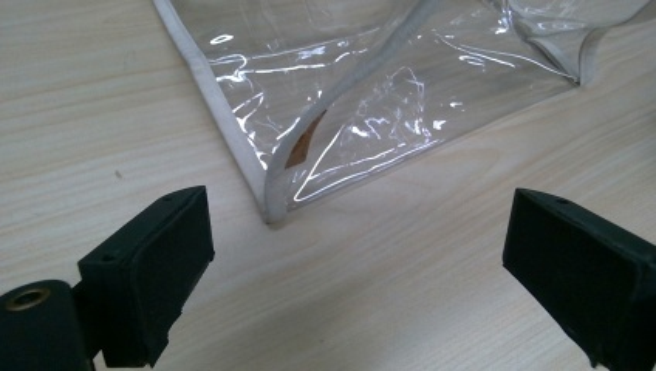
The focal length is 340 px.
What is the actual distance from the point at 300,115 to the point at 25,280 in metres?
0.156

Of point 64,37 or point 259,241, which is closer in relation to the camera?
point 259,241

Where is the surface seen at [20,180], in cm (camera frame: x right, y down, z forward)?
(-15.4, -0.3, 16.6)

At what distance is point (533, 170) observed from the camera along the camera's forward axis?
0.680ft

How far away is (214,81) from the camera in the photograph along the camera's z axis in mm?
208

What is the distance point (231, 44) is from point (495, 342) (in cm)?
23.2

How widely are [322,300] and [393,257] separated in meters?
0.043

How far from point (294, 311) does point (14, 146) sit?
169 mm

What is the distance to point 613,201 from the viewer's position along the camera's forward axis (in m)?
0.204

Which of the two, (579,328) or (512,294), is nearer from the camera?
(579,328)

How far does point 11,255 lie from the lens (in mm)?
151

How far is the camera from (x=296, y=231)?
17.2 cm

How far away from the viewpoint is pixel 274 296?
157mm

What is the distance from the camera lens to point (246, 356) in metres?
0.145

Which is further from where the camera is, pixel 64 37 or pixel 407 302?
pixel 64 37

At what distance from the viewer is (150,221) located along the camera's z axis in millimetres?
73

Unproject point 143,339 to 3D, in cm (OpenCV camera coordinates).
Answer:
(-3.5, 2.9, 6.4)
